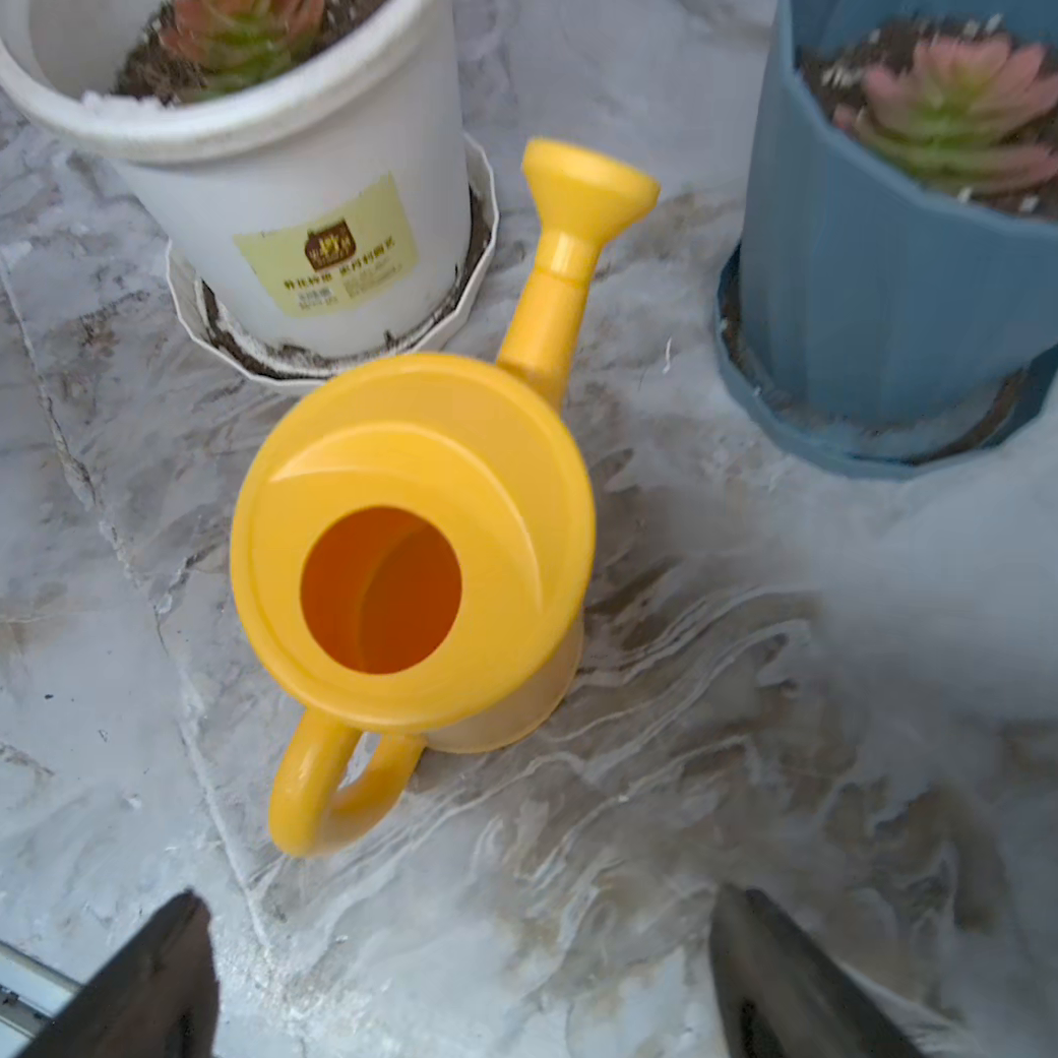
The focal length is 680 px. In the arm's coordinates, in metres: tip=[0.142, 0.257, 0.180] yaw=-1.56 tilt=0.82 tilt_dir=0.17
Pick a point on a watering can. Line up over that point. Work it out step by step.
Watering can: pixel (460, 439)
Going straight down, the gripper lands at: (551, 846)
Gap right in the image ≈ -0.013 m
Gap up in the image ≈ 0.096 m
Image right, in the arm's axes = (cos(yaw), sin(yaw)) = (cos(-1.56), sin(-1.56)) = (0.011, -1.000)
Image up, in the arm's axes = (-sin(yaw), cos(yaw)) = (1.000, 0.011)
Move = gap right × image right + gap up × image up = -0.013 × (0.011, -1.000) + 0.096 × (1.000, 0.011) = (0.096, 0.014) m
Goal = tip + move = (0.142, 0.257) + (0.096, 0.014) = (0.238, 0.271) m
Distance to move = √(0.096² + 0.014²) = 0.097 m
Already lined up (within 0.02 m)? 0.097 ≥ 0.02, so no
